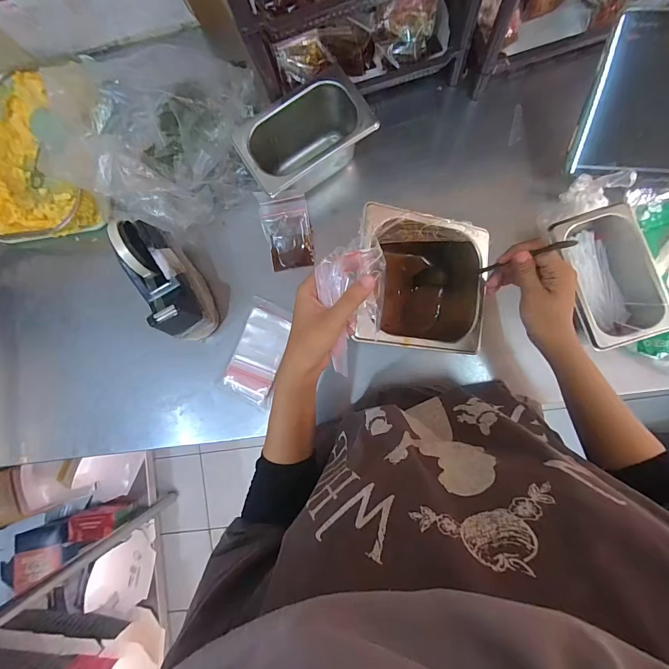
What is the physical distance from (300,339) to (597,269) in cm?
42.6

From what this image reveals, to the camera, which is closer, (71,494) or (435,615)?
(435,615)

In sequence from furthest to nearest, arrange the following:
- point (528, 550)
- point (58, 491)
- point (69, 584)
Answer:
1. point (58, 491)
2. point (69, 584)
3. point (528, 550)

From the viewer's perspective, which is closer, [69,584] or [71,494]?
[69,584]

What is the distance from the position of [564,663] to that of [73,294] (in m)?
0.775

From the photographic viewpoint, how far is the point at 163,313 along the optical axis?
1.522 ft

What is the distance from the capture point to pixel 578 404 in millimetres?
388

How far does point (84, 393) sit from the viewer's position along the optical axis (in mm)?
634

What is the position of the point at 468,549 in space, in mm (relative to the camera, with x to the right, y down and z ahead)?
(78, 126, 208)

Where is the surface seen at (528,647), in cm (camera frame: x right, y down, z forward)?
(7.9, 12.8, 14.5)

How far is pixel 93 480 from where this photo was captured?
1335 mm

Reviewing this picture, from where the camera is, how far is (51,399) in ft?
2.083

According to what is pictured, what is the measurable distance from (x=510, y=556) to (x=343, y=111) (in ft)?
1.763

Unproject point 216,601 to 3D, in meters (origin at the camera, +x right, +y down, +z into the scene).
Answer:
(-0.087, 0.197, 0.262)

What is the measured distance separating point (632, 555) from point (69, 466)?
1615 mm

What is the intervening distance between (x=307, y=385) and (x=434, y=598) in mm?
223

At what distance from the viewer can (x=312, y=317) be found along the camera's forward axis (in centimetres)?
34.3

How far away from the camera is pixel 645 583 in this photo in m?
0.175

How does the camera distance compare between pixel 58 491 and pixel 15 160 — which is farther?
pixel 58 491

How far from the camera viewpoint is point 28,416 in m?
0.630

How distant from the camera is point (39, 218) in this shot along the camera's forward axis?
59.4cm

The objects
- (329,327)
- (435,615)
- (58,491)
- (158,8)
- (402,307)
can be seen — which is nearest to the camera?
(435,615)

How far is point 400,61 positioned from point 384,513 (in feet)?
1.994
